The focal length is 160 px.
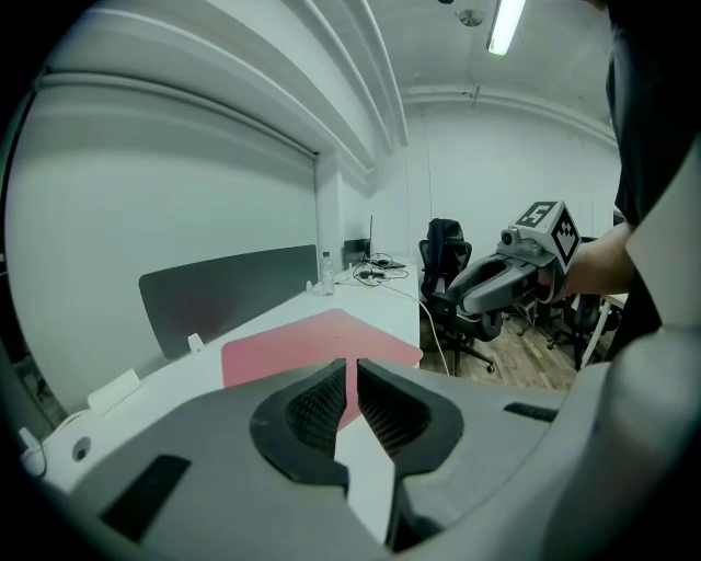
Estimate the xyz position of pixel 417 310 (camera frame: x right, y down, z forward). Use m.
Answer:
(0.266, 0.130, 0.647)

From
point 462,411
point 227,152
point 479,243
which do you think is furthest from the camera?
point 479,243

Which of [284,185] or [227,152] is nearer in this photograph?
[227,152]

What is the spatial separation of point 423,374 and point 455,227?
1587 millimetres

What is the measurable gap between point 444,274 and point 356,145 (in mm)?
1580

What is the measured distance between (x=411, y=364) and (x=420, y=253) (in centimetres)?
200.3

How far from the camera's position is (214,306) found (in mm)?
427

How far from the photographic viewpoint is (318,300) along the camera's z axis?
77.8cm

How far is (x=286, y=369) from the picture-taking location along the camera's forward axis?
0.349 meters

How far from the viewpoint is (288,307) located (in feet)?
2.296

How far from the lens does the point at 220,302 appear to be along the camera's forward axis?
448 millimetres

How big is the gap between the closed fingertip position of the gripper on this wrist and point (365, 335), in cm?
40.4

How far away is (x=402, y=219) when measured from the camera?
6.902 feet

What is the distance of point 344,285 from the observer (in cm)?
100.9

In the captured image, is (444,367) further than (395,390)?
Yes

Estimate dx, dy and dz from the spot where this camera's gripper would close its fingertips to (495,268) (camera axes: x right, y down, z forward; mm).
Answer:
(197, -68, 85)

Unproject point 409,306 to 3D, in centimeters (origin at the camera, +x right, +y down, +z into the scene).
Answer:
(24.3, 11.8, 69.1)

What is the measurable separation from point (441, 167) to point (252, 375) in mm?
2589

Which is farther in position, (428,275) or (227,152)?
(428,275)

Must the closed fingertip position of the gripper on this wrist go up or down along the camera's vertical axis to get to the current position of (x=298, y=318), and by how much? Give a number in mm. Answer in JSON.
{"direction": "down", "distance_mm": 97}

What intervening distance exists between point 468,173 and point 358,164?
1.390 meters

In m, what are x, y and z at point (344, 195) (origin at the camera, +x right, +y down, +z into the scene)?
(-0.076, -0.762, 1.419)

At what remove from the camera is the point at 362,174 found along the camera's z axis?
1.857 m

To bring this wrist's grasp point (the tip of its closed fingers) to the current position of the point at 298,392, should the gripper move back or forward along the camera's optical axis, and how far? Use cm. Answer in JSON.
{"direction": "back", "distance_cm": 3.9}

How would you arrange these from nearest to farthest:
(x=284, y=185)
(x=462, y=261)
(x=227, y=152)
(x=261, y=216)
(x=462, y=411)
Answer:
1. (x=462, y=411)
2. (x=227, y=152)
3. (x=261, y=216)
4. (x=284, y=185)
5. (x=462, y=261)

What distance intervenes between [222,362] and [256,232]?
28.67 inches

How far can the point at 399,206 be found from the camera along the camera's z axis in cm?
207.4
